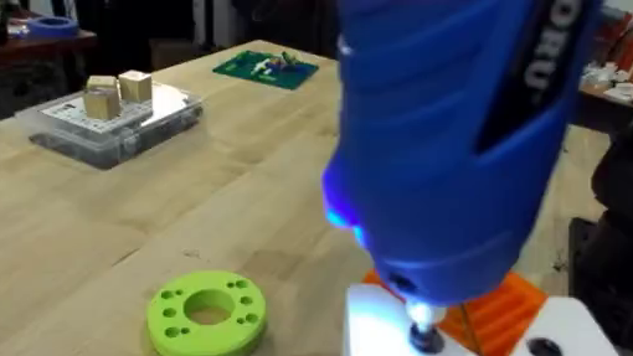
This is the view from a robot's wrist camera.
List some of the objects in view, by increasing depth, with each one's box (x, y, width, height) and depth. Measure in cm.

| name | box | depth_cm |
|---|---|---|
| clear plastic case | [16, 83, 186, 86] | 53.2 |
| wooden cube | [83, 76, 37, 44] | 53.8 |
| wooden cube | [119, 71, 34, 32] | 59.3 |
| blue tape roll | [27, 17, 52, 21] | 124.1 |

